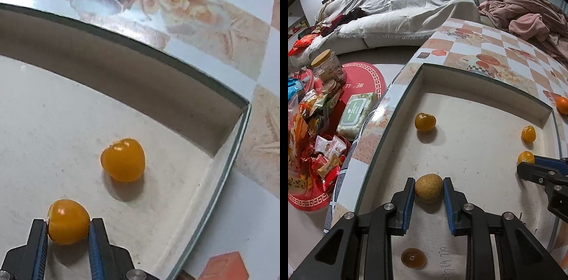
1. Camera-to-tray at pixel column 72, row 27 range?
13.4 cm
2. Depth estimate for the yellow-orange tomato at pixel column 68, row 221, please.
10.4 cm
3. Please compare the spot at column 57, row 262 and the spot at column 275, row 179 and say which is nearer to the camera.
the spot at column 57, row 262
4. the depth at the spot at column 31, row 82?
15.2 cm
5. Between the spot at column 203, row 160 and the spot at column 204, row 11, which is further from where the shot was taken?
the spot at column 204, row 11
